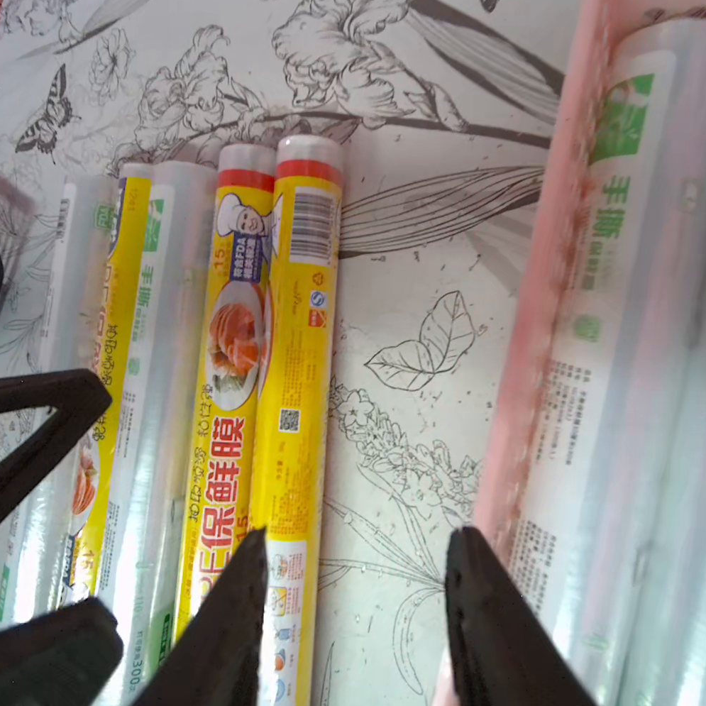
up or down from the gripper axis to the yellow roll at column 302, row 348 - down
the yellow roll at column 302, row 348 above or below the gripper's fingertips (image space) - above
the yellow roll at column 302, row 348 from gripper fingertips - 16.1 cm
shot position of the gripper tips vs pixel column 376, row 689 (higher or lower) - higher
